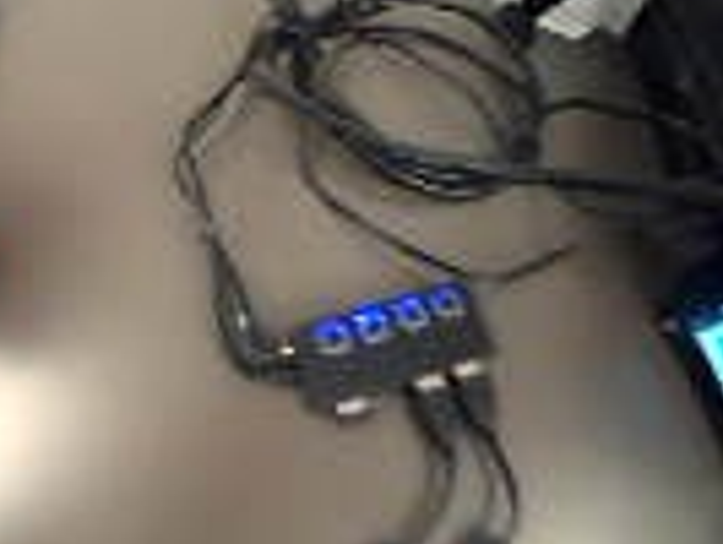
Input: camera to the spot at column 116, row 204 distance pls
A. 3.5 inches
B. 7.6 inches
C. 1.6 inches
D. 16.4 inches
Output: B
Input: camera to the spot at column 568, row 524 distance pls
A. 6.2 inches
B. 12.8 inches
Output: A
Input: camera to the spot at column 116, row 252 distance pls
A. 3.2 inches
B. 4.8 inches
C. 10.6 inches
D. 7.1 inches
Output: D
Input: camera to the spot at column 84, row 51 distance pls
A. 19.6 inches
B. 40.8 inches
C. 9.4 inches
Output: C
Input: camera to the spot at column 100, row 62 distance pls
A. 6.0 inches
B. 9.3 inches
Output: B
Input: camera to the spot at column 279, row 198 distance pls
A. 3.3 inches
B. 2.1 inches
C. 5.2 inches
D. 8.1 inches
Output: D
